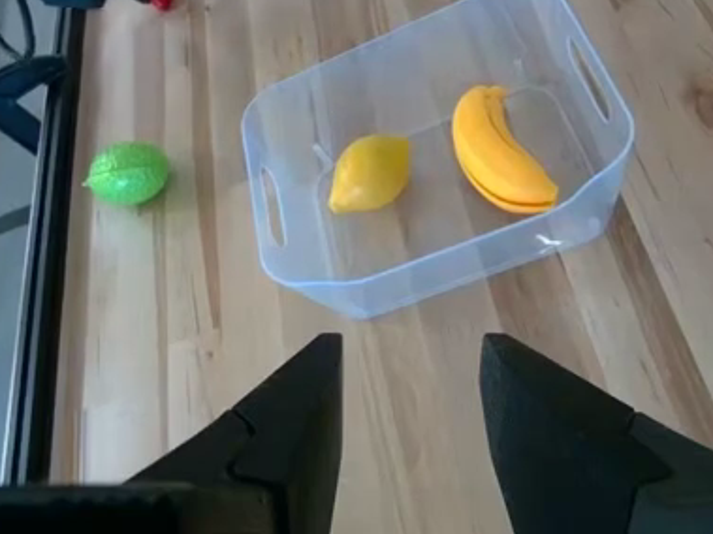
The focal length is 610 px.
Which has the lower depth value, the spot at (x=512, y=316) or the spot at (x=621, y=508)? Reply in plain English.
The spot at (x=621, y=508), by the look of it.
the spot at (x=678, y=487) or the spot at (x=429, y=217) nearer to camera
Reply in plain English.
Going with the spot at (x=678, y=487).
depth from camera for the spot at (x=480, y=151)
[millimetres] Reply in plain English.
Approximately 342 mm.
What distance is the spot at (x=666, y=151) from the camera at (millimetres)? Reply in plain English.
The depth is 343 mm.
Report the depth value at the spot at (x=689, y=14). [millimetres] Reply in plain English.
The spot at (x=689, y=14) sits about 374 mm away.
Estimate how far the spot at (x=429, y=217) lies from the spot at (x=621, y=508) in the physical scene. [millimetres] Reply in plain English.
About 326 mm, straight-line.
